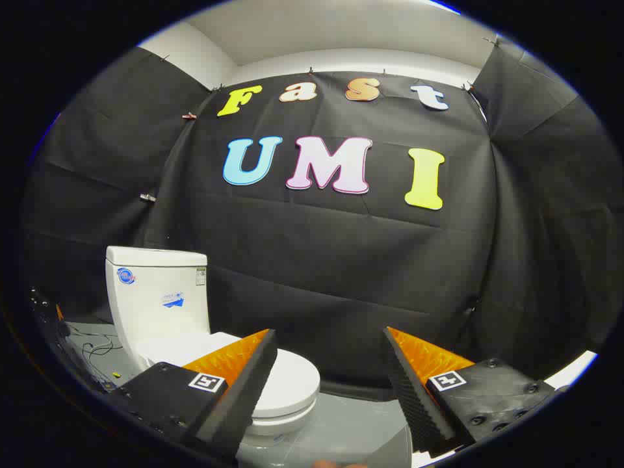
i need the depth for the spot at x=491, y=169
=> 64.7cm
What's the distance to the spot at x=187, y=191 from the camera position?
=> 110.0cm
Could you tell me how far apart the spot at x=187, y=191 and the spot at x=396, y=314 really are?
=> 130.2cm
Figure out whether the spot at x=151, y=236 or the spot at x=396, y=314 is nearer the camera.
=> the spot at x=396, y=314
